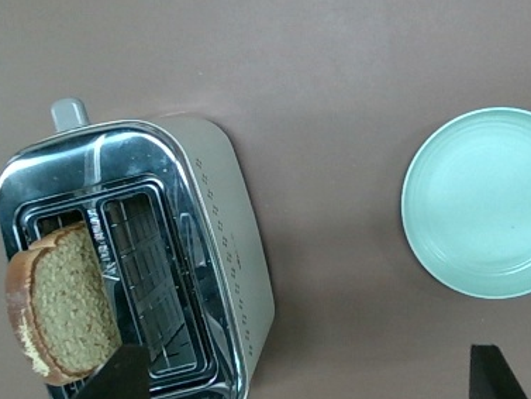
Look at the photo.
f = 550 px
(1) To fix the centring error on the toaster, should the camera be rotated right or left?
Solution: left
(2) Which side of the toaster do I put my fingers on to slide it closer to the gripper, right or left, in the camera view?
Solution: left
